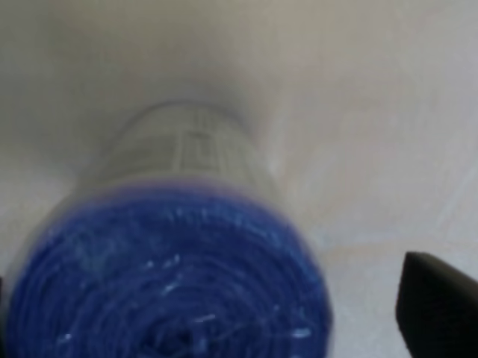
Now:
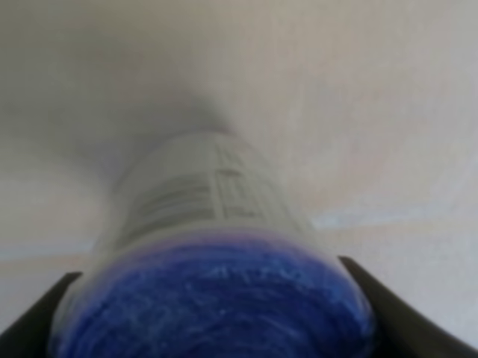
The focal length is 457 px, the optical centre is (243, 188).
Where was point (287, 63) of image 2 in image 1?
[259, 75]
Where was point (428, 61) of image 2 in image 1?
[411, 76]
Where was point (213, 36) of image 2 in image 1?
[177, 43]
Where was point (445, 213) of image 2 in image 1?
[424, 237]
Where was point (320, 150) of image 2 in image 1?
[294, 169]
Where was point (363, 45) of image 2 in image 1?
[342, 57]
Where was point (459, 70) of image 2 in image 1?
[443, 86]
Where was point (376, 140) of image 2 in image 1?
[353, 159]
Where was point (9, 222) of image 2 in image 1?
out of view
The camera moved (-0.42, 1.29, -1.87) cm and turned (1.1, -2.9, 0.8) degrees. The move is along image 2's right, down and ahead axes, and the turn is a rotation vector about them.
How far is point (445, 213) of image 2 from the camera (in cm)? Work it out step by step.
In image 1: (424, 237)
Lens distortion: small
Corrected for the turn = (424, 237) rotated by (-1.1, 2.9, -0.8) degrees = (453, 244)
Parallax in y = 244 - 213 = 31 px
Pixels from centre = 244 - 188 = 56 px
Depth = (focal length * move down - pixels from centre * move ahead) / parallax = (457 * 1.29 - 56 * (-1.87)) / 31 = (589.53 - (-104.72)) / 31 = 694.25 / 31 = 22.4 cm
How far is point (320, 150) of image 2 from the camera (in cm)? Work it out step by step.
In image 1: (294, 169)
Lens distortion: small
Corrected for the turn = (294, 169) rotated by (-1.1, 2.9, -0.8) degrees = (317, 177)
Parallax in y = 177 - 150 = 27 px
Pixels from centre = 177 - 188 = -11 px
Depth = (focal length * move down - pixels from centre * move ahead) / parallax = (457 * 1.29 - (-11) * (-1.87)) / 27 = (589.53 - 20.57) / 27 = 568.96 / 27 = 21.1 cm
